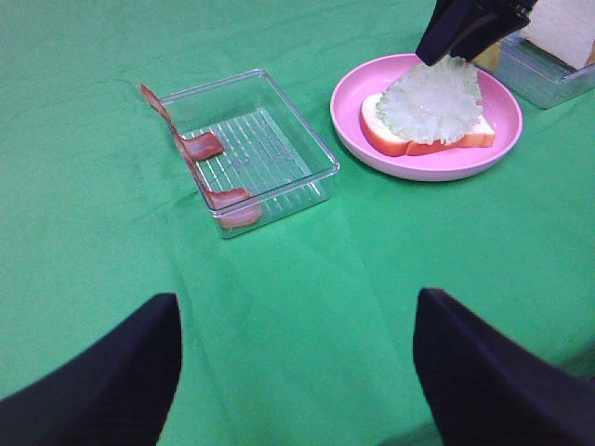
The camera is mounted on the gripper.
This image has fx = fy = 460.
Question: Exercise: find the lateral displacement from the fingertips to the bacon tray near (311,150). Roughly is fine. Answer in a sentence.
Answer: The lateral shift required before the jaws line up with the bacon tray near (311,150) is 1 inch to the right.

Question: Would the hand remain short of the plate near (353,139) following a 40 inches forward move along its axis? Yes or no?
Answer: No.

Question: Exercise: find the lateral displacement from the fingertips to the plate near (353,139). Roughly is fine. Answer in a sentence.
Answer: The TCP must translate sideways to align with the plate near (353,139), by 3 inches to the right.

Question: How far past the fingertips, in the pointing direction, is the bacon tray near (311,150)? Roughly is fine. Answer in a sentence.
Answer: The forward offset of the bacon tray near (311,150) from the gripper's fingertips along the approach axis is 14 inches.

